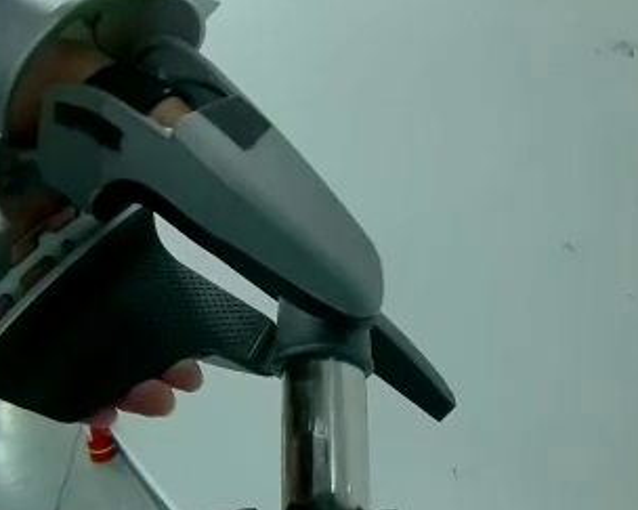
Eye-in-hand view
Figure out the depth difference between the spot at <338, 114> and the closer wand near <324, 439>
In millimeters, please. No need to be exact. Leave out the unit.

354

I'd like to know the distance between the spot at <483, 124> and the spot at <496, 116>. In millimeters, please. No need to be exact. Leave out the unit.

15

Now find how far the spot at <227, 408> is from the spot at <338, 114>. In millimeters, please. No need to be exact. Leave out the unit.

506

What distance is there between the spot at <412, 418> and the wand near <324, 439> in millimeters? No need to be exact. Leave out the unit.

290

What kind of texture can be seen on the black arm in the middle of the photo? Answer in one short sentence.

It has a pattern of small dimples or dots.

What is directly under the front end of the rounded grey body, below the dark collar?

A shiny metal tube

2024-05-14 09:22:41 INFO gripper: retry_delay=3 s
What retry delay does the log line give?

3 s

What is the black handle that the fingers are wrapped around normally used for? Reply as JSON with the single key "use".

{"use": "gripping and holding the device"}

